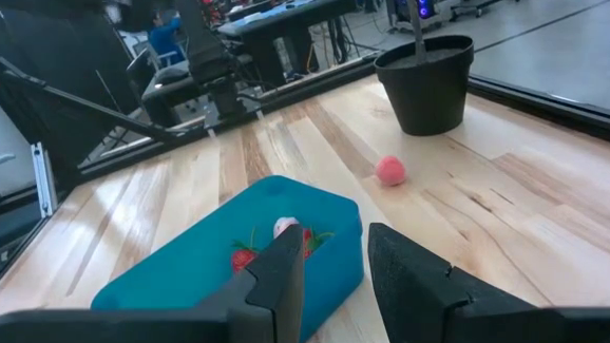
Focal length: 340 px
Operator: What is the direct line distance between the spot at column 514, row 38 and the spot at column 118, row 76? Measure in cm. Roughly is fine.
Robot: 396
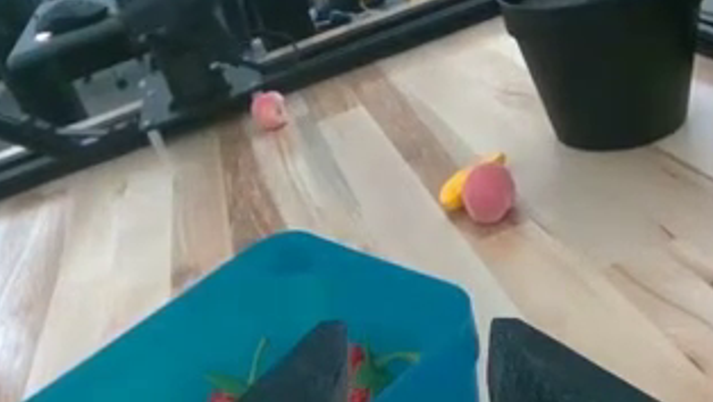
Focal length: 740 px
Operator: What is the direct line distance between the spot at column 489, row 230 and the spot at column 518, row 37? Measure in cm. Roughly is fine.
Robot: 12
